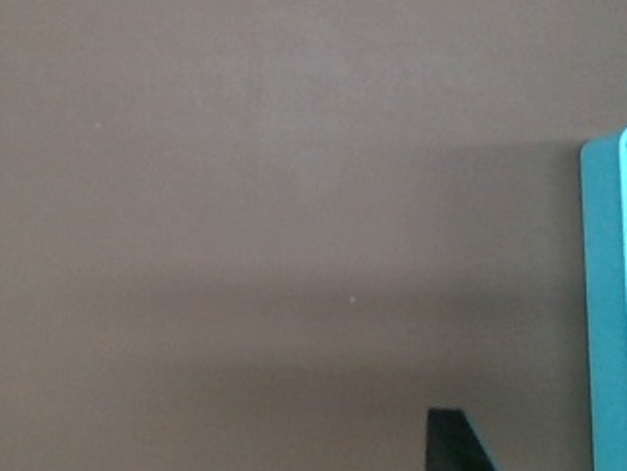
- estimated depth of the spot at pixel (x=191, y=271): 582 mm
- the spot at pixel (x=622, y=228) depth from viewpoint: 475 mm
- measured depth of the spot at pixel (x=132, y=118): 571 mm
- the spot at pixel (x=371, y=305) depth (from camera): 582 mm
